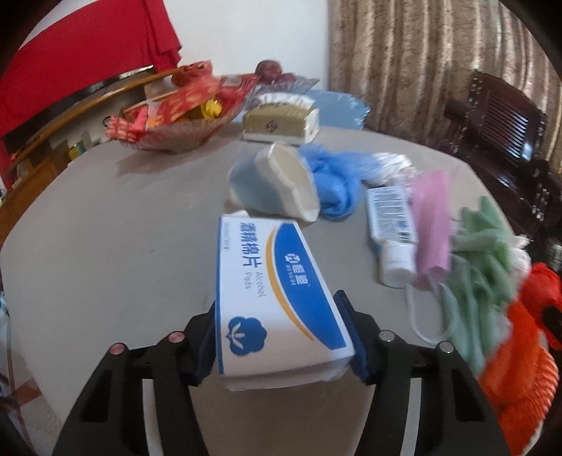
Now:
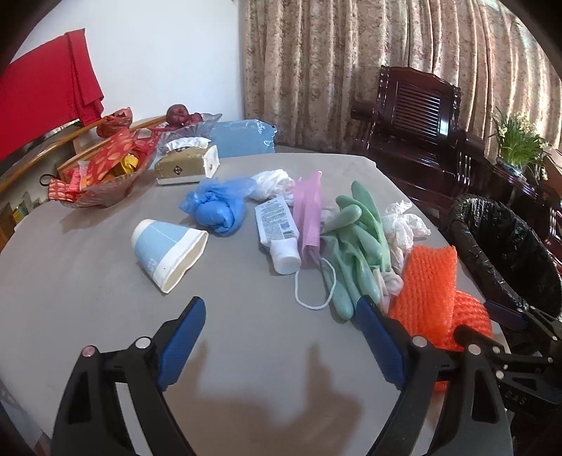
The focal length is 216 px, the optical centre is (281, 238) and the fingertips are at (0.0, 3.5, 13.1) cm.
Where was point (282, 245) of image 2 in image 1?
[402, 251]
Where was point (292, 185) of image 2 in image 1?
[413, 177]
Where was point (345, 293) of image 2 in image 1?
[465, 331]
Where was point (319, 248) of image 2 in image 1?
[448, 270]
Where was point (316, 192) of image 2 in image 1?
[445, 197]
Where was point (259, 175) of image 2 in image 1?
[379, 155]
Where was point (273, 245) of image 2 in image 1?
[388, 246]
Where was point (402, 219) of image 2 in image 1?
[522, 257]
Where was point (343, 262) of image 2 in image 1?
[471, 294]
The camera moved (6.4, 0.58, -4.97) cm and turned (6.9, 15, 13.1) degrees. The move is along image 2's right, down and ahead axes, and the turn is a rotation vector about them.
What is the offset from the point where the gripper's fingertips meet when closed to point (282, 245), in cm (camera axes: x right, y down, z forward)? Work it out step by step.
Same point in image 1: (402, 251)
Lens distortion: too large to triangulate
Depth ≈ 21.7 cm
Right of the camera = (x - centre x) × depth / focal length = (282 - 281) × 21.7 / 216 = 0.1 cm
Down from the camera = (y - centre y) × depth / focal length = (245 - 238) × 21.7 / 216 = 0.7 cm
Offset = (right, down, depth) - fingertips = (0.1, 0.7, 21.7) - (0.0, 3.5, 13.1) = (0.1, -2.8, 8.6) cm
Would the fingertips close on that exact spot? no
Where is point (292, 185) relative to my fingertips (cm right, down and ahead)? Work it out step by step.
Same point in image 1: (413, 177)
Lens distortion: too large to triangulate
Depth ≈ 31.4 cm
Right of the camera ≈ 1.6 cm
Down from the camera ≈ -7.9 cm
Offset = (right, down, depth) - fingertips = (1.6, -7.9, 31.4) - (0.0, 3.5, 13.1) = (1.6, -11.4, 18.3) cm
Would the fingertips close on that exact spot? no
